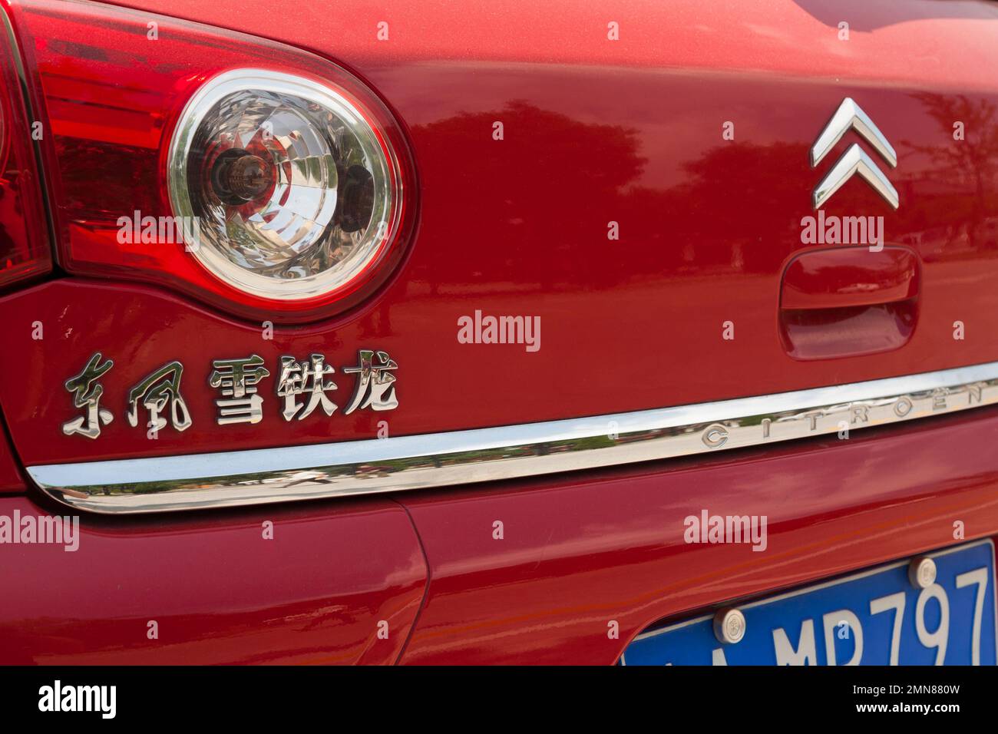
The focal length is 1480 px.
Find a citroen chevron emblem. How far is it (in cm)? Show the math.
Pixel: (852, 155)
Endpoints: (842, 100), (891, 206)
Size in the image = √((891 - 842)² + (206 - 100)²) = 117 px
Real size ≈ 5.8 cm
Distance from the camera = focal length · real size / size in the image = 1480 · 5.8 / 117 = 73.4 cm
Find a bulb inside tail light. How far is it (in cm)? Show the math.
Pixel: (279, 185)
Endpoints: (198, 91), (359, 272)
Size in the image = √((359 - 198)² + (272 - 91)²) = 242 px
Real size ≈ 10.3 cm
Distance from the camera = focal length · real size / size in the image = 1480 · 10.3 / 242 = 63.0 cm
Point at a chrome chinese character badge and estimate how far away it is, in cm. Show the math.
Pixel: (89, 398)
Endpoints: (84, 434), (96, 352)
Size in the image = √((96 - 84)² + (434 - 352)²) = 83 px
Real size ≈ 3.4 cm
Distance from the camera = focal length · real size / size in the image = 1480 · 3.4 / 83 = 60.6 cm
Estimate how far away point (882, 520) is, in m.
0.759
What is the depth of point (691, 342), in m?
0.719
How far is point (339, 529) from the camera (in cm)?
64.1
